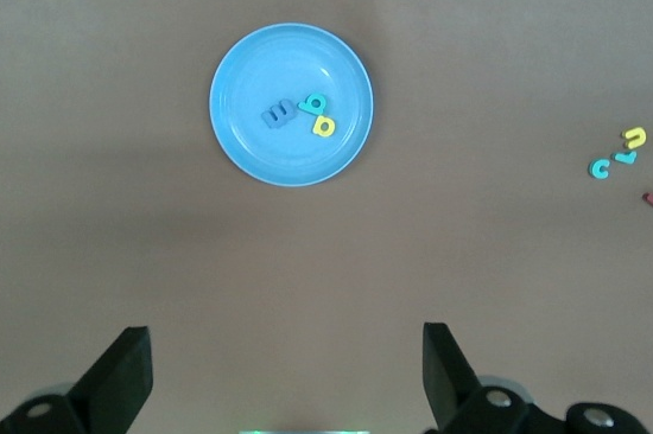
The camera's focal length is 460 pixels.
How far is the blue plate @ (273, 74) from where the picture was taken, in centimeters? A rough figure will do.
57 centimeters

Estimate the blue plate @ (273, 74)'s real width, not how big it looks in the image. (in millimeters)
197 millimeters

